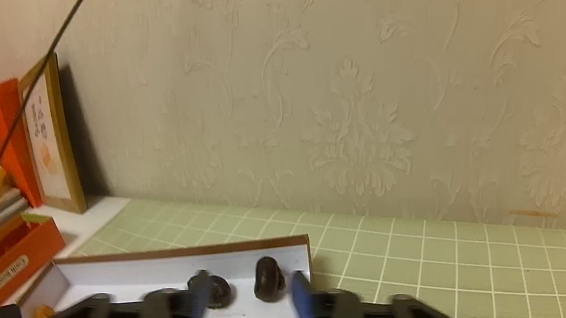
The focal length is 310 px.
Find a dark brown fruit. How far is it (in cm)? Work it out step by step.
Position in the image: (270, 283)
Endpoints: (268, 301), (272, 258)
Span in pixels = sqrt((272 - 268)**2 + (301 - 258)**2) = 43 px
Physical span ~ 3.9 cm
Depth = focal length * physical span / span in pixels = 310 * 3.9 / 43 = 28.1 cm
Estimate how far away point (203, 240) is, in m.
0.375
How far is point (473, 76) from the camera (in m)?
0.231
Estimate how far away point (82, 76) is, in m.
0.493
